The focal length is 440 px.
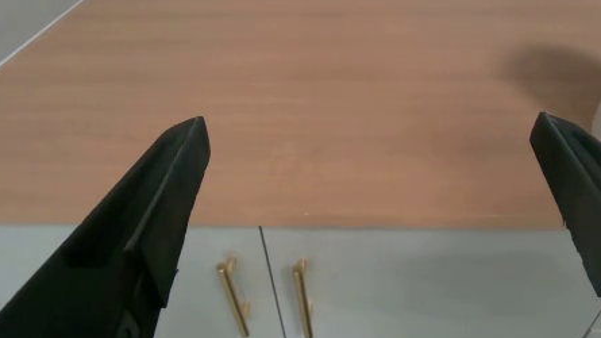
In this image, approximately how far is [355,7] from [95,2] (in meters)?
0.52

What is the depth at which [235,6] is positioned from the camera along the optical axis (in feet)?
2.73

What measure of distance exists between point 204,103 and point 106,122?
120 millimetres

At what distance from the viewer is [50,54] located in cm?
72.3

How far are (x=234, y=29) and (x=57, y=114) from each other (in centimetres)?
30.9

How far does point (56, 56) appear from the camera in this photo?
0.72m

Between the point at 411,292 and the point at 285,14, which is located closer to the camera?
the point at 411,292

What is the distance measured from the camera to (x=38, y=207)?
1.506ft

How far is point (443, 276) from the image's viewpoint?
0.48 metres

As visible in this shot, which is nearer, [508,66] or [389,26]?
[508,66]

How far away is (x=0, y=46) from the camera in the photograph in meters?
0.72

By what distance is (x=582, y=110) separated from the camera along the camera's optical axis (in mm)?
502

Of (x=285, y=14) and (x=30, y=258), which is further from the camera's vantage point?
(x=285, y=14)

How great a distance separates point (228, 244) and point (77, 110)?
290 mm

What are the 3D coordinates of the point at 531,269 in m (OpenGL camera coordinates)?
(0.249, -0.109, -0.458)

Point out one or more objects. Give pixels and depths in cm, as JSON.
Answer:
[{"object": "slim cabinet handles", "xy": [230, 296], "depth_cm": 51.7}]

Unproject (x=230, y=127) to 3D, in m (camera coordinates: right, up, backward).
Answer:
(-0.082, 0.049, -0.529)

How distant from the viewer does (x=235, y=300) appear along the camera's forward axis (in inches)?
20.91
